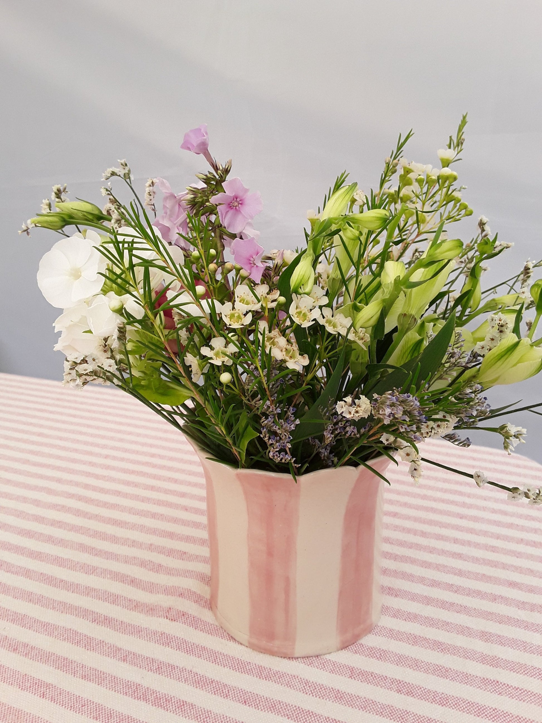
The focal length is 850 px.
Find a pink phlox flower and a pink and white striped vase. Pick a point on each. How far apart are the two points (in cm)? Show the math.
Pink phlox flower: at (172, 215), depth ≈ 47.5 cm
Pink and white striped vase: at (294, 555), depth ≈ 50.9 cm
Offset across the image ≈ 21.0 cm
Depth offset = 50.9 - 47.5 = 3.4 cm
Total distance = √(offset across the image² + depth offset²) = √(21.0² + 3.4²) = 21.3 cm
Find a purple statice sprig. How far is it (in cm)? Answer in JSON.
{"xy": [278, 431], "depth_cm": 45.2}
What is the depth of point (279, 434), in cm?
46.1
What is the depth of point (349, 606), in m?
0.536
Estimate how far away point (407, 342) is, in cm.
44.7
